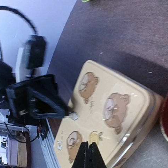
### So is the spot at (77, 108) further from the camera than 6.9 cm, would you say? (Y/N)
Y.

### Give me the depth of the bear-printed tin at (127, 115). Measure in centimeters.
Depth: 10 cm.

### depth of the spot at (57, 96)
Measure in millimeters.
Somewhere near 185 mm.

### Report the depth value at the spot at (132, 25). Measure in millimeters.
Around 178 mm.

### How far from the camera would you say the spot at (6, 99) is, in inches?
The depth is 10 in.

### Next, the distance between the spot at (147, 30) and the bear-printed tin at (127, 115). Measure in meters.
approx 0.13 m

